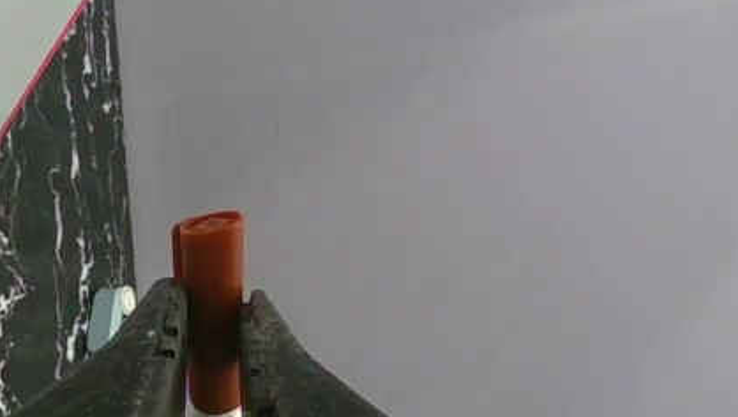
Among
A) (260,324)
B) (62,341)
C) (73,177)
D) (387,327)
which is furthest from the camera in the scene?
(387,327)

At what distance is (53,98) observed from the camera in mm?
614

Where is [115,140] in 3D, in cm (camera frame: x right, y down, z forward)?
(-25.1, -6.8, 73.1)

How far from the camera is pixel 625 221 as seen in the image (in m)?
0.724

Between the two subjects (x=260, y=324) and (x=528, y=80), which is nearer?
(x=260, y=324)

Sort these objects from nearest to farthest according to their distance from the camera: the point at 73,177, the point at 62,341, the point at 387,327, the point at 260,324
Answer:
the point at 260,324 → the point at 62,341 → the point at 73,177 → the point at 387,327

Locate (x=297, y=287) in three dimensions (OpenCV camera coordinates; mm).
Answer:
(-72, 77, 749)

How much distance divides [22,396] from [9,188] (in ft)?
0.502

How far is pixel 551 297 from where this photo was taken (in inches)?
28.50

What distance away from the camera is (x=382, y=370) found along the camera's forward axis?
732mm

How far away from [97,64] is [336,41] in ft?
0.781

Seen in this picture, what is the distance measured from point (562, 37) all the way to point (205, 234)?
0.670 meters

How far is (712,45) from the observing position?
731 millimetres

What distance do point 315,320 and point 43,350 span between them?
0.276m

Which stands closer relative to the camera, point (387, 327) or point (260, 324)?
point (260, 324)

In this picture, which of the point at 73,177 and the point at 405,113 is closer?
the point at 73,177

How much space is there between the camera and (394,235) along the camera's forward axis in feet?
2.445

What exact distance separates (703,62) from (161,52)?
1.685 feet

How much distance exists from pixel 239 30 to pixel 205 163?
0.143 metres

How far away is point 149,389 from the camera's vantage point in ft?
0.296

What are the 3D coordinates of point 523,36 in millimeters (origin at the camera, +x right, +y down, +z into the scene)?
(140, -161, 754)

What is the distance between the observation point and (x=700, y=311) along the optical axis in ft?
2.324

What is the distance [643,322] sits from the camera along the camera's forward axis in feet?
2.340
